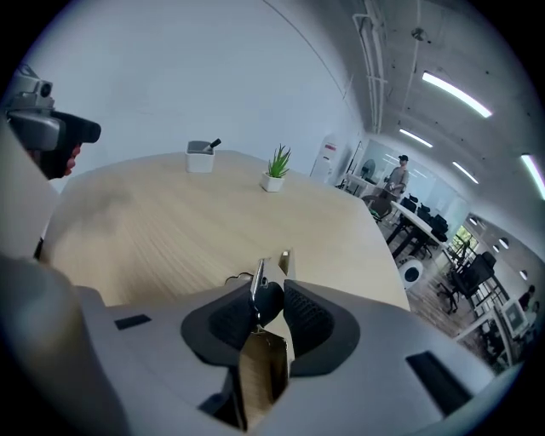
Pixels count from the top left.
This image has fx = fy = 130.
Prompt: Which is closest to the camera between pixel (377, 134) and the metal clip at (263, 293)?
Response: metal clip at (263, 293)

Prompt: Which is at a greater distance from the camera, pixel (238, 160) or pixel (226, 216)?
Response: pixel (238, 160)

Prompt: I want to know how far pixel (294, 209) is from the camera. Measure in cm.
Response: 32.7

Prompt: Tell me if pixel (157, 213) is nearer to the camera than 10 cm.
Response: No

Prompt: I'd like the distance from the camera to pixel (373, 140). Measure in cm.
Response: 347.0

